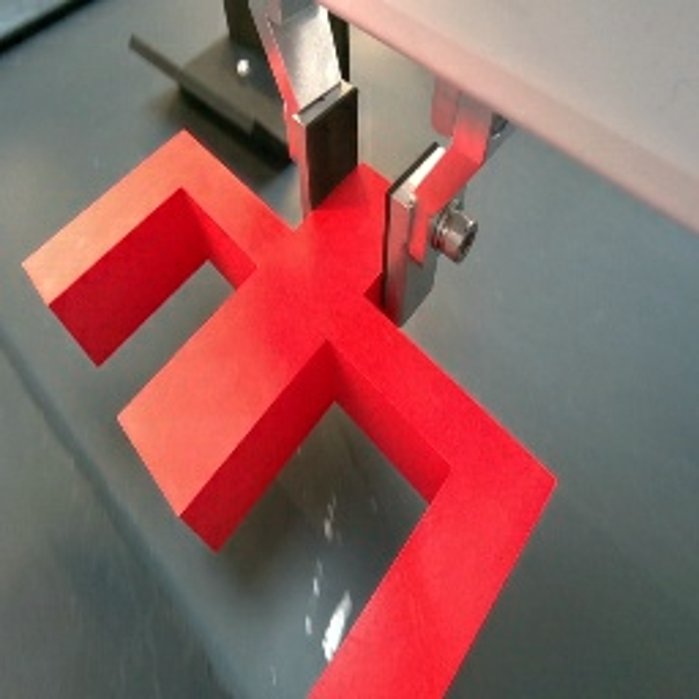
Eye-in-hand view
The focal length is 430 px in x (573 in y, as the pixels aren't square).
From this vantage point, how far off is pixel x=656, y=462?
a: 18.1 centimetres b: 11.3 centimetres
a
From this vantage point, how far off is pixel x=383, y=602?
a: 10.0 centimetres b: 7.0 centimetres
a
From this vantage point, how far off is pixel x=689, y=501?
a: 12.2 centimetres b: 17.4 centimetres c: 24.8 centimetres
b
